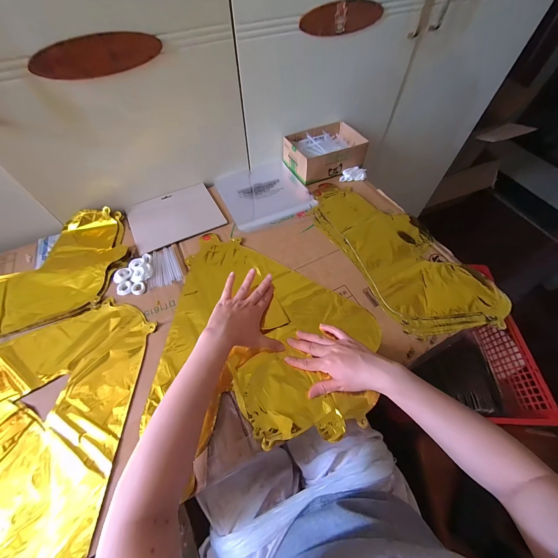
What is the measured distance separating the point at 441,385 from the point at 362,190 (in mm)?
538

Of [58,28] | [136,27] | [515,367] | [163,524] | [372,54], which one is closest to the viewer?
[163,524]

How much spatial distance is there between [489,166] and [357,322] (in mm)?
1727

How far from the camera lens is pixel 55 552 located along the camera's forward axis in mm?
299

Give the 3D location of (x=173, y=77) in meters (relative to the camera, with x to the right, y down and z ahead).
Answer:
(-0.228, -0.437, 0.543)

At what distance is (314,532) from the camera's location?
378 mm

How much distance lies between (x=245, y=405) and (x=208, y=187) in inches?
20.56

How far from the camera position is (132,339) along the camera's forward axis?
16.78 inches

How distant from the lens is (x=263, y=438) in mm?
356

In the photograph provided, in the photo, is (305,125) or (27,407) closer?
(27,407)

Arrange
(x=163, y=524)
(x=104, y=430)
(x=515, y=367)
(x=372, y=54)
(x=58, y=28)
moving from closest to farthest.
(x=163, y=524), (x=104, y=430), (x=58, y=28), (x=372, y=54), (x=515, y=367)

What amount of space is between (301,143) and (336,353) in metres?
0.55

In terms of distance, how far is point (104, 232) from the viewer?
0.56 metres

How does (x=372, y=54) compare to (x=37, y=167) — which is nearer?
(x=37, y=167)

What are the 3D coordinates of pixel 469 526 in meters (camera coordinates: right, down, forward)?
(0.408, 0.531, 0.538)

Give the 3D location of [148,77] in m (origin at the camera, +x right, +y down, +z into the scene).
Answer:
(-0.273, -0.421, 0.525)

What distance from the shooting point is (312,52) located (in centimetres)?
59.4

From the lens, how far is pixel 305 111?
67.6cm

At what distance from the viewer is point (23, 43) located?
0.42m

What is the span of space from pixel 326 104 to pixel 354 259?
47.0cm

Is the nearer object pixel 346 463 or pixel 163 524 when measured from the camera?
pixel 163 524

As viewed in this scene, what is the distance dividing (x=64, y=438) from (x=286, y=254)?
0.45 m

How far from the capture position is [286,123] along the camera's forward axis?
67.9 cm
